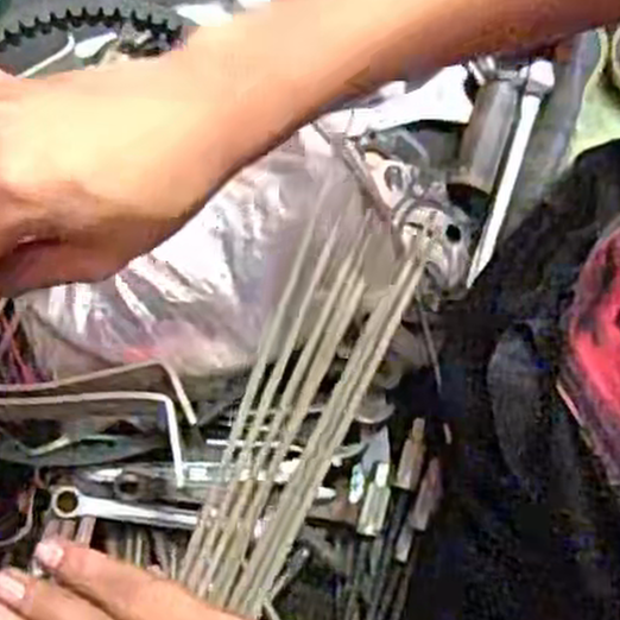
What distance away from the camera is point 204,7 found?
615mm

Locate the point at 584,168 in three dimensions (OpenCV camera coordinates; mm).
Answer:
(136, -73, 501)

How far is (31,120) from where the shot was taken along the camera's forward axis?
0.33 metres

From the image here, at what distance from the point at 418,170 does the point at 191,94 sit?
0.893ft

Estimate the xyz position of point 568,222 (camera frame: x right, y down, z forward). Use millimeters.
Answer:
(126, -45, 495)

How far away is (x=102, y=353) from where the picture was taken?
49.7cm

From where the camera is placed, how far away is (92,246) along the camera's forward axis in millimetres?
342

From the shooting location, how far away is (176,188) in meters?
0.35

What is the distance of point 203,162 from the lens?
0.35 metres

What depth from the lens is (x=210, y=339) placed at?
0.51 metres

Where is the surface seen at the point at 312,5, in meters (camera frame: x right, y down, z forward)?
(0.000, -0.117, 0.359)

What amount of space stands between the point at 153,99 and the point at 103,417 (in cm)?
20.3

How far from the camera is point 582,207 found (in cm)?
49.5

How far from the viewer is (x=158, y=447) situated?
49.6 centimetres
